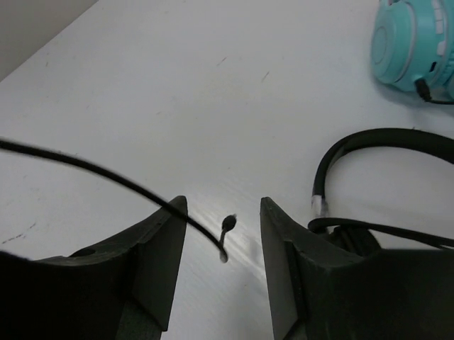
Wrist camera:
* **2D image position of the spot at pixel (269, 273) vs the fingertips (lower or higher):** lower
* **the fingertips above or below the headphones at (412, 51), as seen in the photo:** below
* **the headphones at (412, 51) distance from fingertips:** 21 centimetres
